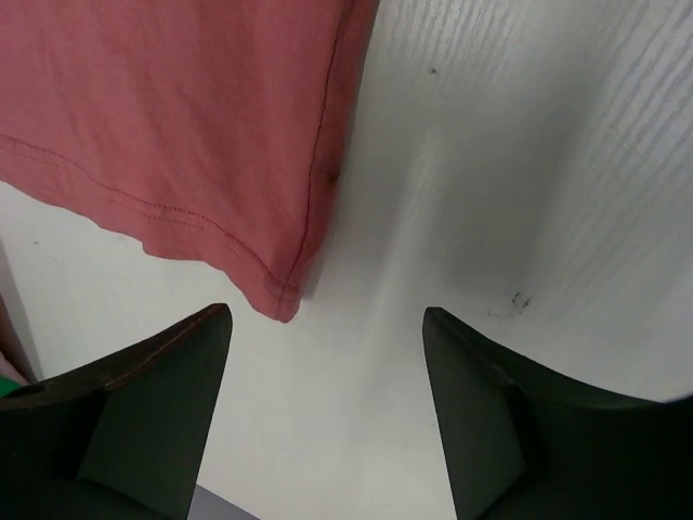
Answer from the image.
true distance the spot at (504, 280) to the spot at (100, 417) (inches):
5.0
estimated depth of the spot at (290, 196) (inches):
6.3
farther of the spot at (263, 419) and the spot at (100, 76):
spot at (263, 419)
